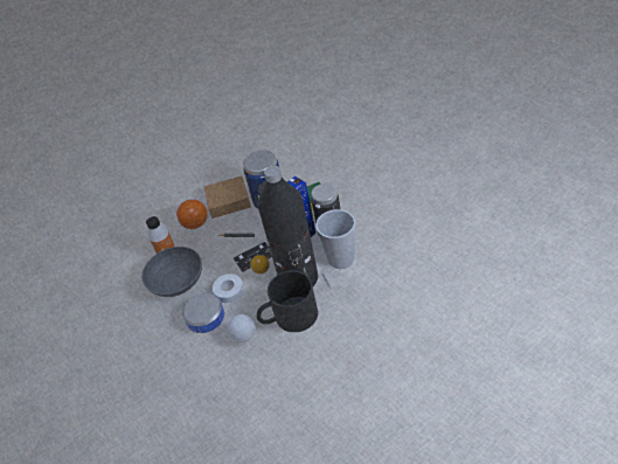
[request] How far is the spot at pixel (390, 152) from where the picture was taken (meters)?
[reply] Roughly 1.56 meters.
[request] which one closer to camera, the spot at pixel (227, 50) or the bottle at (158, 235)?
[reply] The bottle at (158, 235).
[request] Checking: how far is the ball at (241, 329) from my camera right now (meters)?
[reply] Roughly 1.18 meters.
